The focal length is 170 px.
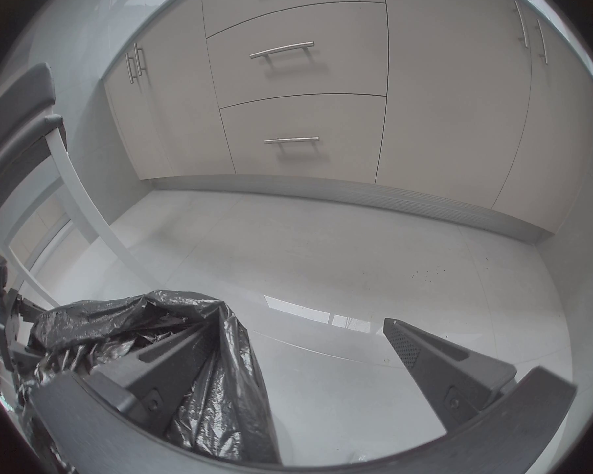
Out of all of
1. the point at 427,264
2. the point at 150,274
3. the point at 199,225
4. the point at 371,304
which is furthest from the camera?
the point at 199,225

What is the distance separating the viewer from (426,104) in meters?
0.252

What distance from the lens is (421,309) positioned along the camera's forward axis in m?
0.282

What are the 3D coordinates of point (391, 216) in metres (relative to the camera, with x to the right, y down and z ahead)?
(0.309, -0.068, 0.506)

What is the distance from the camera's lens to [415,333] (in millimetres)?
65

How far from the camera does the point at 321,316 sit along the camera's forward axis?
12.01 inches

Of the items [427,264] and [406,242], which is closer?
[427,264]

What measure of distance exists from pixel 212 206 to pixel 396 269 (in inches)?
26.51

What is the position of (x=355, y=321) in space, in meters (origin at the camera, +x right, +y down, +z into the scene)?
(0.110, 0.158, 0.290)

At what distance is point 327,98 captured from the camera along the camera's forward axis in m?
0.324

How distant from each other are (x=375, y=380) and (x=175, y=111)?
0.910 meters

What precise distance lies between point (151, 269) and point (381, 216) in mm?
743

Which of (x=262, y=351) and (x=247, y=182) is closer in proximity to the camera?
(x=262, y=351)

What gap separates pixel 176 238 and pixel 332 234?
1.725 ft

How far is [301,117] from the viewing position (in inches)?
14.76

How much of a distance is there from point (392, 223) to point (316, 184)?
0.276 meters

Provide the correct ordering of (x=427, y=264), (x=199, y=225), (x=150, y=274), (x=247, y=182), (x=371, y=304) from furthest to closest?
(x=247, y=182)
(x=199, y=225)
(x=150, y=274)
(x=427, y=264)
(x=371, y=304)

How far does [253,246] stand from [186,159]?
49.3cm

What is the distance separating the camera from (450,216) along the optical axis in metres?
0.440

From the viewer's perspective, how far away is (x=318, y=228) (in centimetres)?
49.1

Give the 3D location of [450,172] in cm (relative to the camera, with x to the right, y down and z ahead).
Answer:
(39.1, -16.6, 32.3)

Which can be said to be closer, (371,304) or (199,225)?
(371,304)

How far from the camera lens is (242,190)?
70.2 cm
